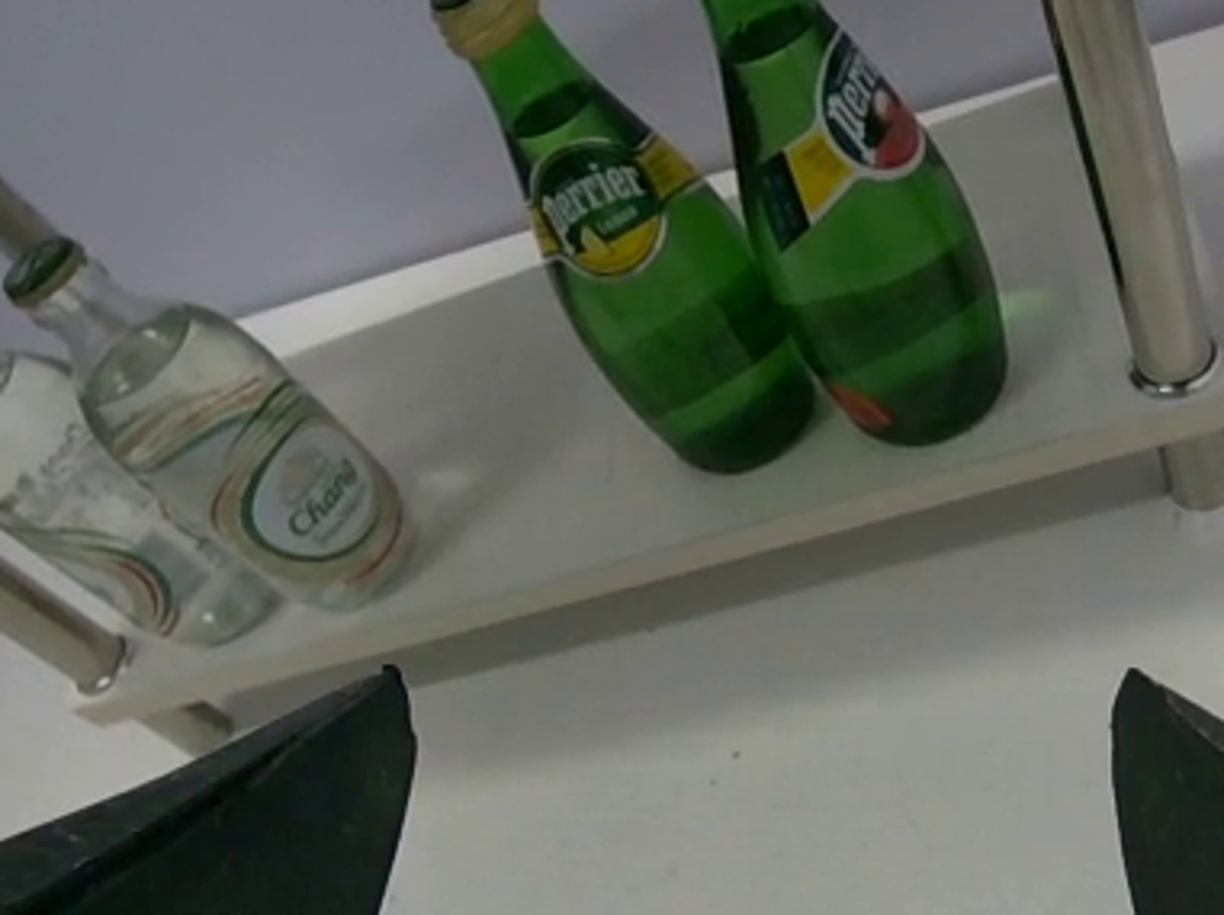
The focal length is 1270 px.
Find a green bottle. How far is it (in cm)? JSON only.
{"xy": [656, 274], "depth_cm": 39.3}
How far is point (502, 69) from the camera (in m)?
0.354
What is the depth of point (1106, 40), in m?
0.314
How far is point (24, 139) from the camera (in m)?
0.724
